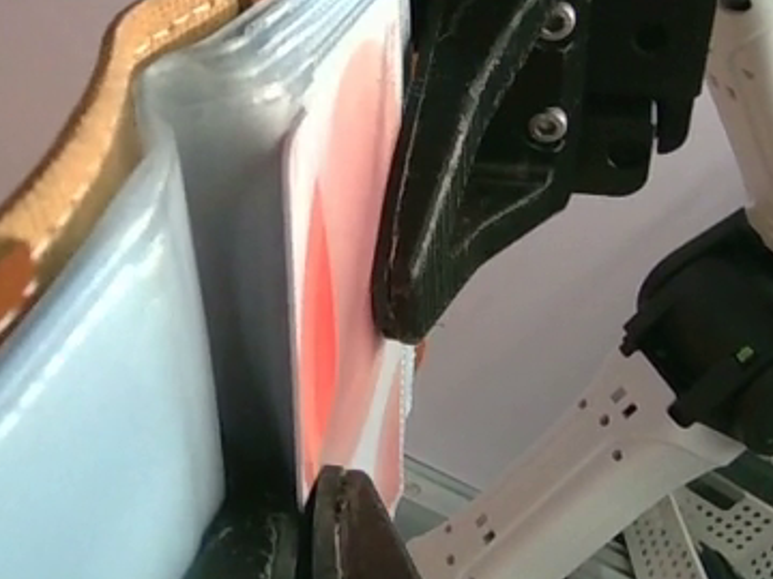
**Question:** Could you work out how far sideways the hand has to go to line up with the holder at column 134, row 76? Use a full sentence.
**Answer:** I need to move sideways to line up with the holder at column 134, row 76, and the move is 1.6cm to the left.

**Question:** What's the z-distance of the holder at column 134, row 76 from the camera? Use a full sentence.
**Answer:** The holder at column 134, row 76 has a depth from the camera of 7.6cm.

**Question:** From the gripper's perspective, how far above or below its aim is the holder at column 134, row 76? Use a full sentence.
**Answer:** From the hand camera's perspective, the holder at column 134, row 76 is offset from the gripper centerline by 5.0cm up.

